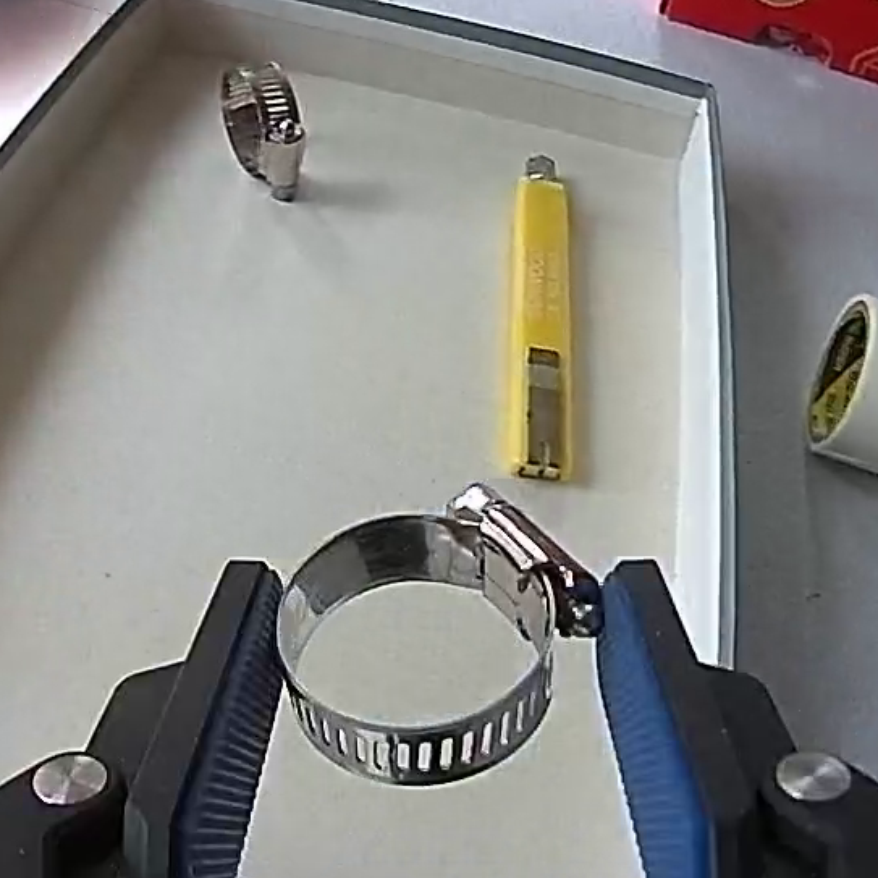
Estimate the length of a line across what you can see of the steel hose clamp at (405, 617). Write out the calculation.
True size ≈ 3.7 cm
Edges: (324, 543), (530, 732)
Size in the image = sqrt((530 - 324)^2 + (732 - 543)^2) = 280 px
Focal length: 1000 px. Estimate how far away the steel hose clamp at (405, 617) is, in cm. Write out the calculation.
Depth = focal length * true size / size in the image = 1000 * 3.7 / 280 = 13.2 cm
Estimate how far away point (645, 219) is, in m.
0.34
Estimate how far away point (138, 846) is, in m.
0.07
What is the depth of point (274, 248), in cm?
29.4
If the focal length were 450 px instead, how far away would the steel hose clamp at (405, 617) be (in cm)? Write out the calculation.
Depth = focal length * true size / size in the image = 450 * 3.7 / 280 = 5.9 cm
